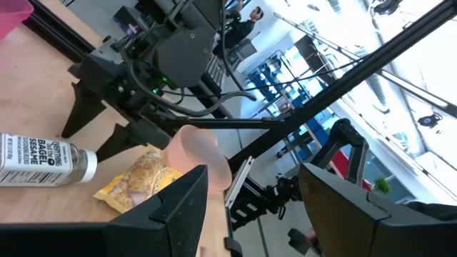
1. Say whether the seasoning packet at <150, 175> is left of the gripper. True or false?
True.
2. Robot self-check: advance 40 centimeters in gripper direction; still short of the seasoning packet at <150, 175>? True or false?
False.
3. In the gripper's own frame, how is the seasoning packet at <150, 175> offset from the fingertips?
13.7 centimeters to the left, 13.5 centimeters down and 21.9 centimeters forward.
